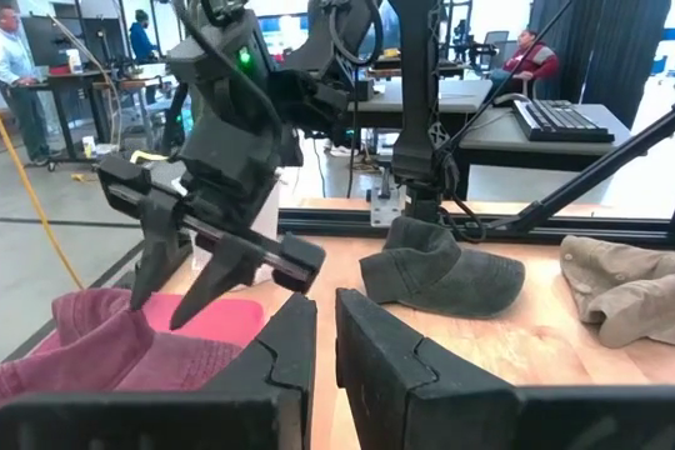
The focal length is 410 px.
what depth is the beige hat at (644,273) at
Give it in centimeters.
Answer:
The camera is 46.0 cm from the beige hat at (644,273).
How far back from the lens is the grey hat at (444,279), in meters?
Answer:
Depth: 0.487 m.
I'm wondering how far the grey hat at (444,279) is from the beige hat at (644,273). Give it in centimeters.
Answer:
I get 22.3 cm.
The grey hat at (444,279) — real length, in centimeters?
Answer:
It comes to about 17.8 cm.
